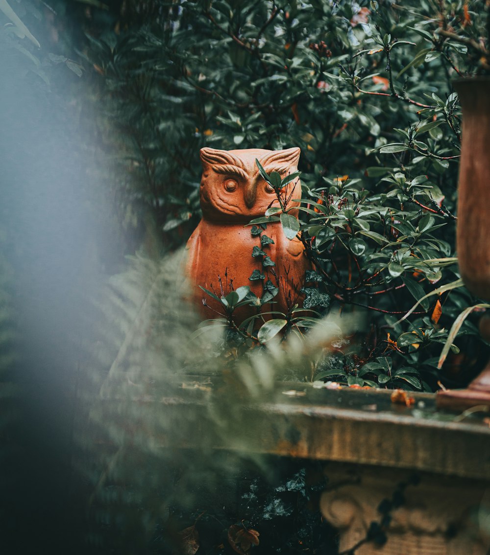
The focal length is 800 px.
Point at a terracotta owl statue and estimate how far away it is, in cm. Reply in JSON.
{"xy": [239, 241], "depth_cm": 159.2}
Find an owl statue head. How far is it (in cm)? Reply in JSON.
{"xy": [244, 182], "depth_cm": 158.3}
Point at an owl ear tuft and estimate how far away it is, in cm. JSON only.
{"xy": [219, 157], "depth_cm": 159.5}
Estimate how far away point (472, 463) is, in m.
1.150
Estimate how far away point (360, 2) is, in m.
2.035
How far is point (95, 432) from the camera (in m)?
1.161
